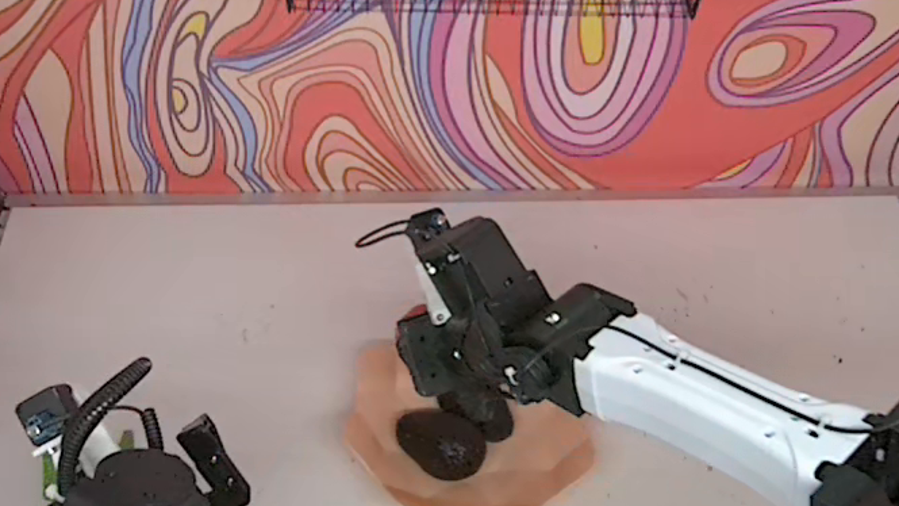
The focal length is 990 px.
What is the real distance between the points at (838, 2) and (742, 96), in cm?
14.9
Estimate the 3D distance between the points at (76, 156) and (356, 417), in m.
0.518
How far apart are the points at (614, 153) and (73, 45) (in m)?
0.652
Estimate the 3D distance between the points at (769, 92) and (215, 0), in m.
0.650
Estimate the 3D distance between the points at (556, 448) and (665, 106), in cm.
45.9
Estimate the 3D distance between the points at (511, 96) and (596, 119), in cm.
11.1
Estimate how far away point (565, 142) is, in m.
1.228
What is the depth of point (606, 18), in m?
1.110
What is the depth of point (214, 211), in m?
1.248
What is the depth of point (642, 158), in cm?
124.6
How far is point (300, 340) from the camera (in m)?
1.093
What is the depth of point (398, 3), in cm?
108.0
